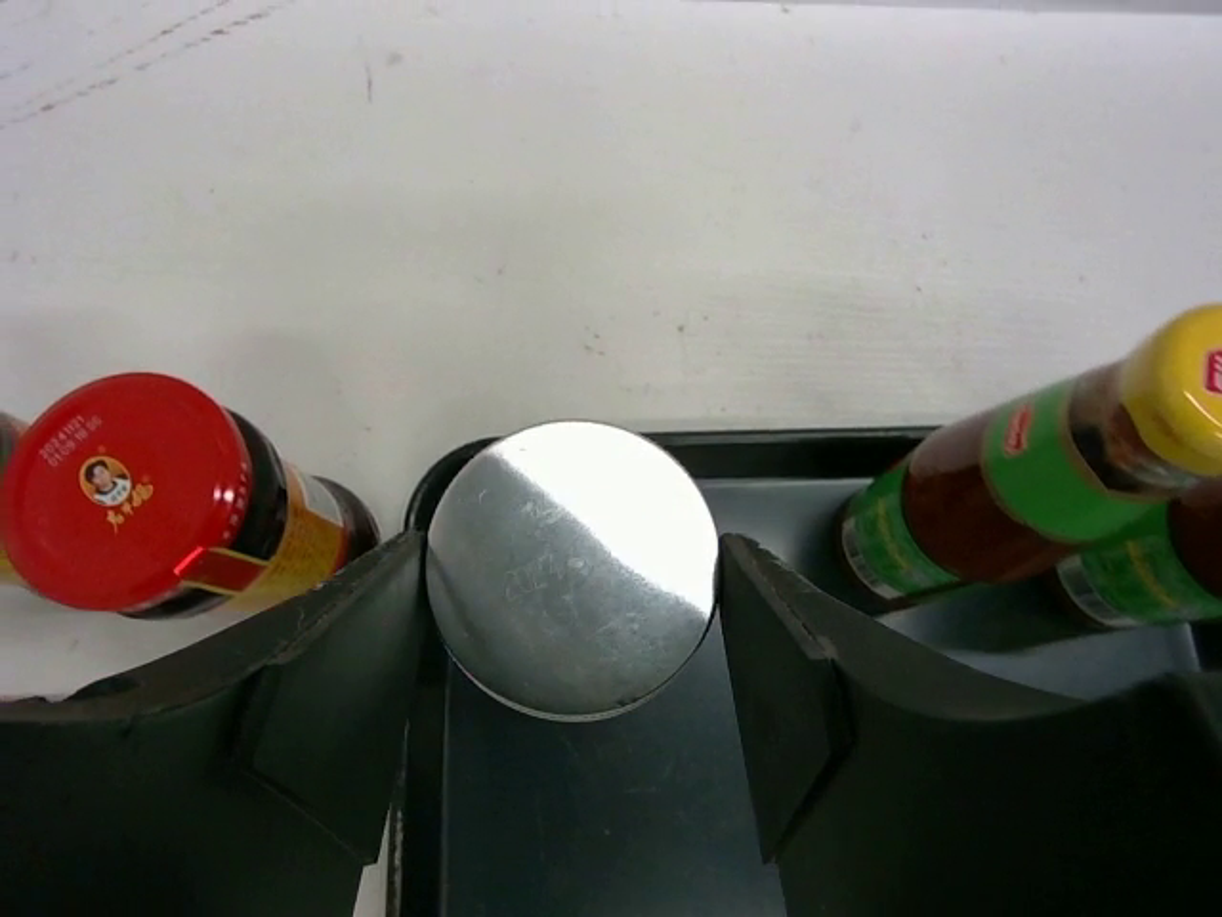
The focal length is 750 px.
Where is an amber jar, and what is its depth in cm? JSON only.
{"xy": [1020, 486], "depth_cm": 18.6}
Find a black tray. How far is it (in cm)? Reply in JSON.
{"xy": [531, 816], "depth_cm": 29.6}
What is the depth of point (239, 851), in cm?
7.3
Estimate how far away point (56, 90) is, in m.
0.403
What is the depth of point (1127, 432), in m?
0.151
